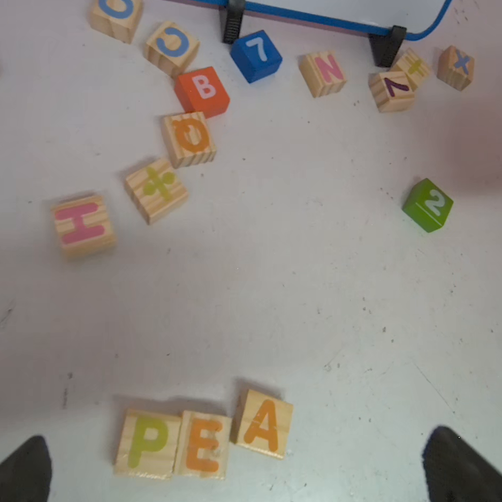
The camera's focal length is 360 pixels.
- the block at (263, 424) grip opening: 0.032 m
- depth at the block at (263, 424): 0.207 m
